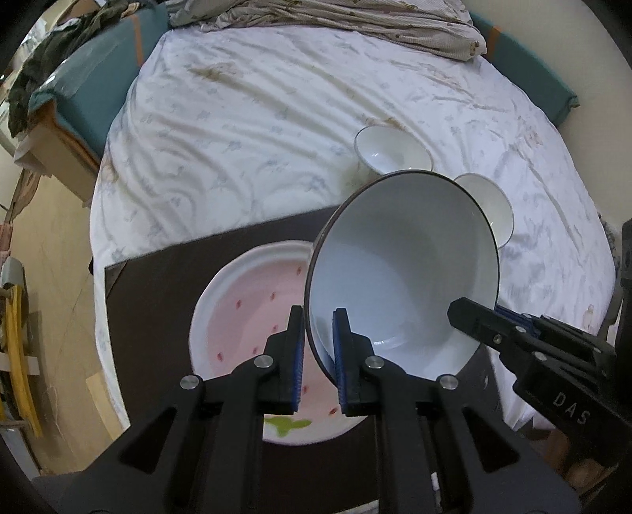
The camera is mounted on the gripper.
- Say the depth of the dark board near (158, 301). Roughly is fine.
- From the lens, the dark board near (158, 301) is about 0.25m away.
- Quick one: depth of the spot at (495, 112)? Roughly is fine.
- The spot at (495, 112) has a depth from the camera of 0.46m.
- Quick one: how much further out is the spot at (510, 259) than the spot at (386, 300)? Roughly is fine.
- From the viewpoint, the spot at (510, 259) is farther than the spot at (386, 300) by approximately 0.15m.
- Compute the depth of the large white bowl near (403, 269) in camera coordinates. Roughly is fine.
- The distance from the camera to the large white bowl near (403, 269) comes out to 0.14m.
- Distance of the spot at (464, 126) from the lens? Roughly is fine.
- Measured from the camera, the spot at (464, 126) is 0.40m away.
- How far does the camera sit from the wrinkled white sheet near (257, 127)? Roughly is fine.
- From where the picture was taken, the wrinkled white sheet near (257, 127) is about 0.36m away.
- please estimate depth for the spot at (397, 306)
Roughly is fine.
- Looking through the camera, the spot at (397, 306) is about 0.15m away.
